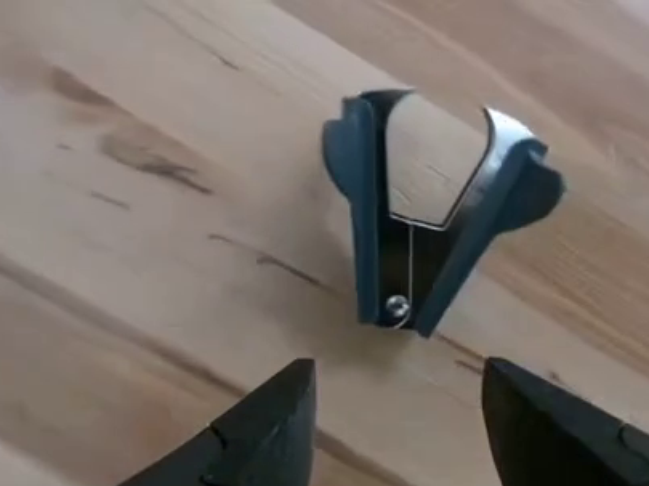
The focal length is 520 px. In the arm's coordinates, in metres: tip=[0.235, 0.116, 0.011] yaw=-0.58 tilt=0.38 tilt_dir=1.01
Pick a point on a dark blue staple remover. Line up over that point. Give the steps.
Dark blue staple remover: pixel (417, 255)
Where the gripper would land: (398, 363)
Offset right in the image ≈ 0.002 m
Offset up in the image ≈ 0.026 m
Image right, in the arm's axes = (cos(yaw), sin(yaw)) = (cos(-0.58), sin(-0.58)) = (0.836, -0.548)
Image up, in the arm's axes = (-sin(yaw), cos(yaw)) = (0.548, 0.836)
Move = offset right × image right + offset up × image up = 0.002 × (0.836, -0.548) + 0.026 × (0.548, 0.836) = (0.016, 0.021) m
New position = tip + move = (0.235, 0.116) + (0.016, 0.021) = (0.251, 0.137) m
Distance to move = √(0.016² + 0.021²) = 0.026 m
Lined up before moving (within 0.02 m)? 0.026 ≥ 0.02, so no
